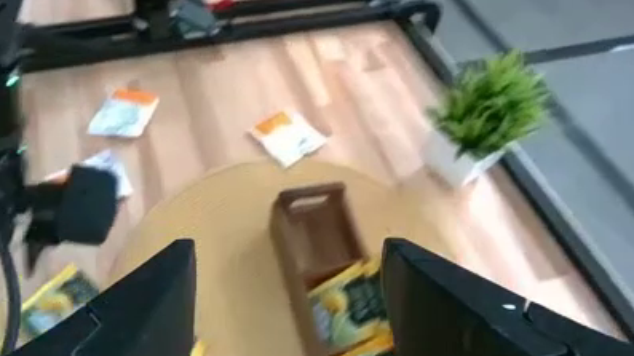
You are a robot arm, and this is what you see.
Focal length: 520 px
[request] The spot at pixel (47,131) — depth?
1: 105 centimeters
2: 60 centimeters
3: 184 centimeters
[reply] 2
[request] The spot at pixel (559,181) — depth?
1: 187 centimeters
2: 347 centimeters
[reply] 1
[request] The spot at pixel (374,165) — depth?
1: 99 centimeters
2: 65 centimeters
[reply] 2
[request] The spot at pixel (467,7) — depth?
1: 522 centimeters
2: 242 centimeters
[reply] 2
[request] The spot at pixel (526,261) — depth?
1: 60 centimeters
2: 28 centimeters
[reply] 1
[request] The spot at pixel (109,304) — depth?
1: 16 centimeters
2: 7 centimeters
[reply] 2
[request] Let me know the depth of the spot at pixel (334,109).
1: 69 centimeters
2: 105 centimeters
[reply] 1
